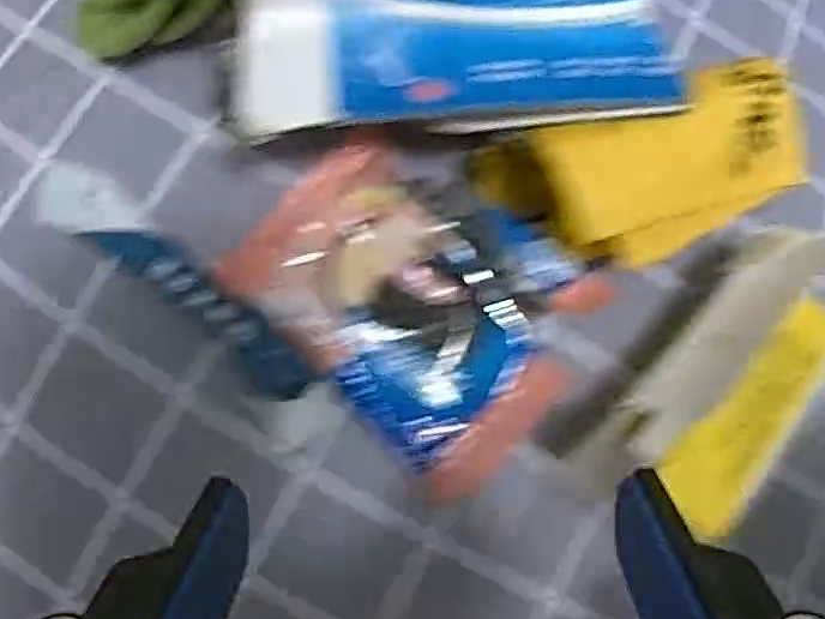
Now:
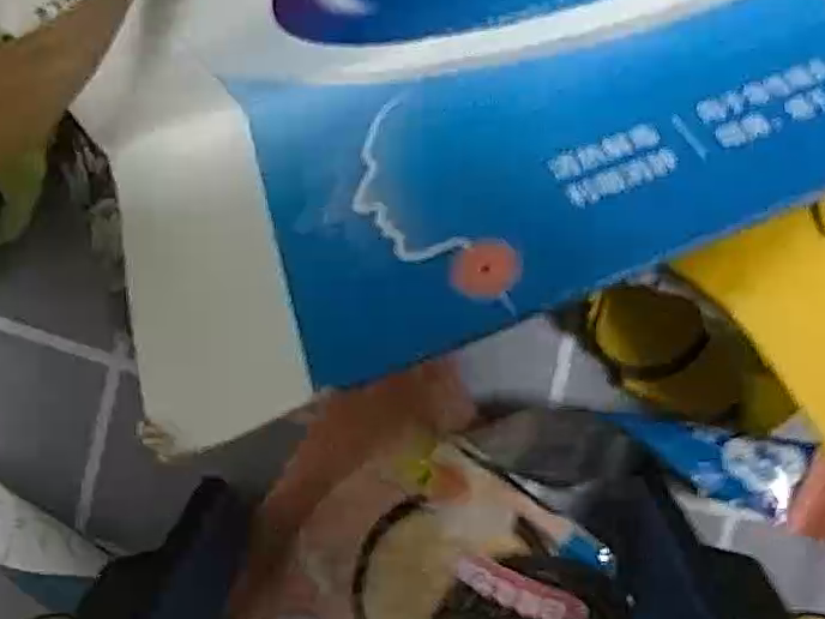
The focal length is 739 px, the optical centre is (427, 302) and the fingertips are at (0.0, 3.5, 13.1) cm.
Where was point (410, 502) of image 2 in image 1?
[365, 222]
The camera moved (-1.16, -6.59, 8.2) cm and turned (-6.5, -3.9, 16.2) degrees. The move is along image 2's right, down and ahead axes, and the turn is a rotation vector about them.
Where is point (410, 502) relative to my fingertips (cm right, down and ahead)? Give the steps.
Match in image 1: (365, 222)
Lens distortion: small
With the camera's turn undone = (365, 222) rotated by (6.5, 3.9, -16.2) degrees = (382, 151)
Shift in y = 151 − 502 = -351 px
Pixels from centre = 151 − 302 = -151 px
Depth = (focal length × move down − pixels from centre × move ahead) ÷ shift = (739 × (-6.59) − (-151) × 8.2) ÷ (-351) = (-4870.01 − (-1238.2)) ÷ (-351) = -3631.81 ÷ (-351) = 10.3 cm
Right of the camera = (x − centre x) × depth ÷ focal length = (410 − 427) × 10.3 ÷ 739 = -0.2 cm
Down from the camera = (y − centre y) × depth ÷ focal length = (502 − 302) × 10.3 ÷ 739 = 2.8 cm
From the fingertips = (right, down, depth) − fingertips = (-0.2, 2.8, 10.3) − (0.0, 3.5, 13.1) = (-0.2, -0.7, -2.8) cm
Between the fingers? maybe
